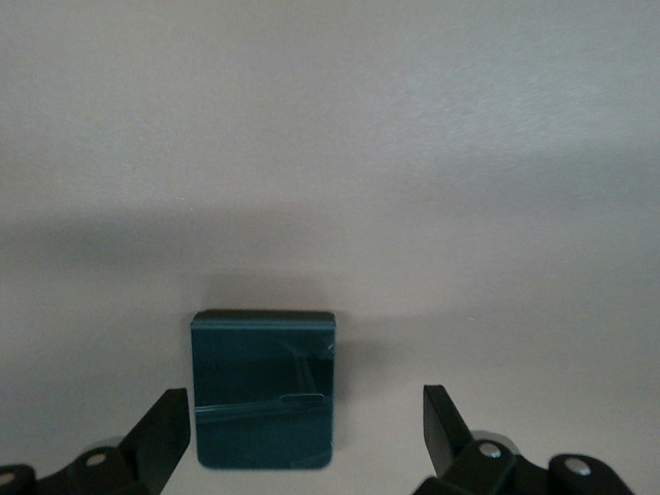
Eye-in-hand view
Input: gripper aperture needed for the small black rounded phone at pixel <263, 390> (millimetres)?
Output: For the small black rounded phone at pixel <263, 390>, the width is 68 millimeters.
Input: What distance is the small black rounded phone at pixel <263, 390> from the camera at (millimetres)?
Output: The z-distance from the camera to the small black rounded phone at pixel <263, 390> is 195 millimeters.
